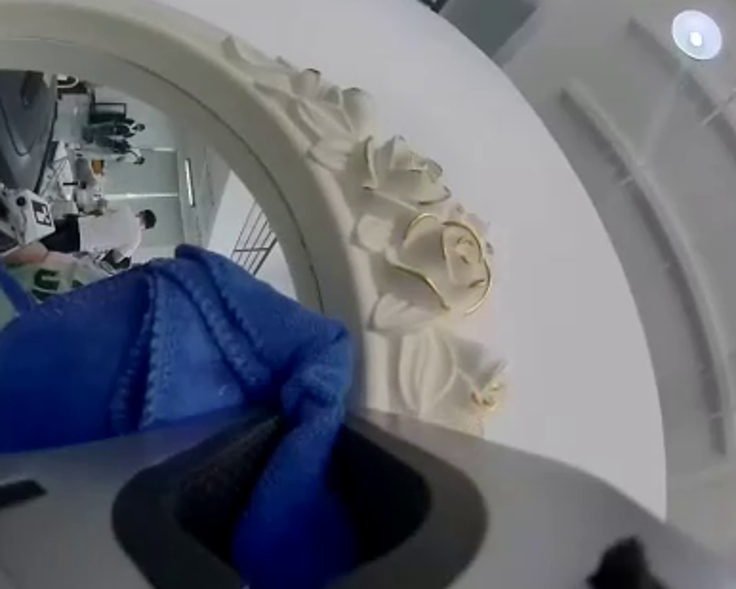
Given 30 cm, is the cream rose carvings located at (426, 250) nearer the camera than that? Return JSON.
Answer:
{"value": true}
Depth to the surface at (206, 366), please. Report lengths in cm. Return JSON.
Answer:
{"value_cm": 9.6}
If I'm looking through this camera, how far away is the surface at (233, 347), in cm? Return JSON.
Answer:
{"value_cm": 10.0}
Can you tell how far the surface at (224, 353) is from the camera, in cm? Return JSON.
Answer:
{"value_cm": 9.9}
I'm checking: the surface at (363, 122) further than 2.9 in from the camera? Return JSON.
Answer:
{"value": true}
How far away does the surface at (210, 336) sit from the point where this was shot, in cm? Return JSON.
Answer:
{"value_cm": 9.8}
